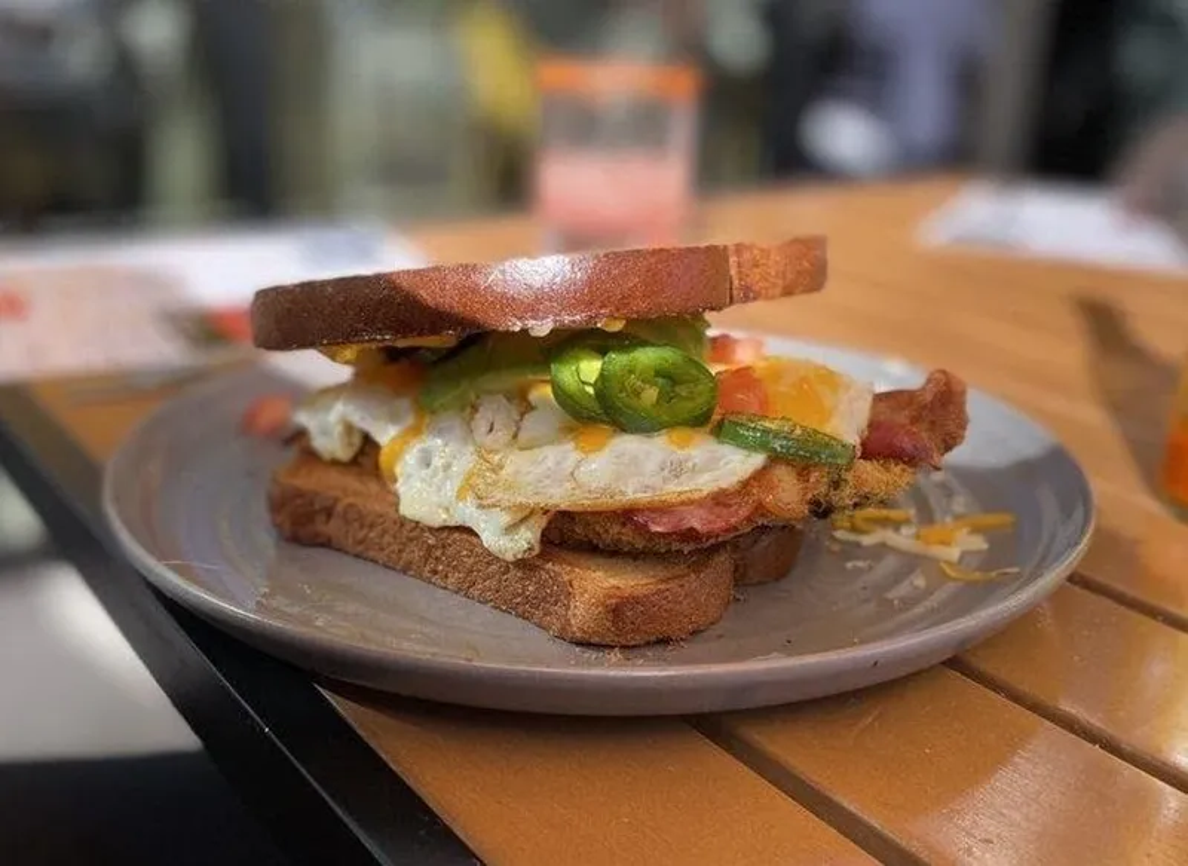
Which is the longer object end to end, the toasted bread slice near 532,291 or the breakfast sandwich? breakfast sandwich
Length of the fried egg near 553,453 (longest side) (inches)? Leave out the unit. 5.6
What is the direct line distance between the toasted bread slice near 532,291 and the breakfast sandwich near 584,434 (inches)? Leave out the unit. 1.6
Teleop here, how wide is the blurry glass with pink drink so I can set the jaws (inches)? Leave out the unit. 3.1
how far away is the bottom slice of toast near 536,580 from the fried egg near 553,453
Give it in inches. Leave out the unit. 1.3
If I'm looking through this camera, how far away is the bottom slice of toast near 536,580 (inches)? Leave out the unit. 20.1
